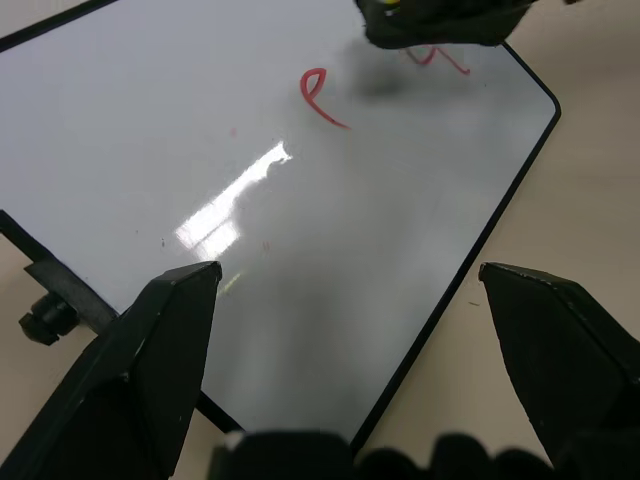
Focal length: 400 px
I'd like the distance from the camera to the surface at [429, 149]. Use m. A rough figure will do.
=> 0.20m
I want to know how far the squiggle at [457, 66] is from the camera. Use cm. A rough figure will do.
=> 23cm
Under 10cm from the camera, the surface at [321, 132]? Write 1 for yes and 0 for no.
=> 0
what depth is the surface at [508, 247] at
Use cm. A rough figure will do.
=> 19cm
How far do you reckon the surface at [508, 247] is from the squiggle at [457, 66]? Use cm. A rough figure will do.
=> 11cm
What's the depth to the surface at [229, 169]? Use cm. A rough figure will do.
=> 15cm
